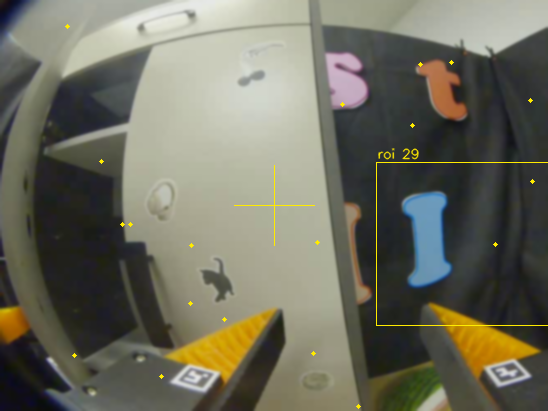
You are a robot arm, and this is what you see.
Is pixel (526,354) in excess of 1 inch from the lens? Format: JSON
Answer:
{"estimate": true}
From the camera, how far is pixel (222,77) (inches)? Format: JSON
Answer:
{"estimate_in": 11.9}
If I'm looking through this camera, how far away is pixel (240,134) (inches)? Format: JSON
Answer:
{"estimate_in": 11.5}
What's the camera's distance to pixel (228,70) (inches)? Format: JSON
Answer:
{"estimate_in": 11.9}
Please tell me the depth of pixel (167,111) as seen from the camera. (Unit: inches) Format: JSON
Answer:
{"estimate_in": 11.8}
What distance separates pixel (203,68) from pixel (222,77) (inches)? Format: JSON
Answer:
{"estimate_in": 1.5}
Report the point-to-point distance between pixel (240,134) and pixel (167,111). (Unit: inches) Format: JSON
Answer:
{"estimate_in": 4.3}
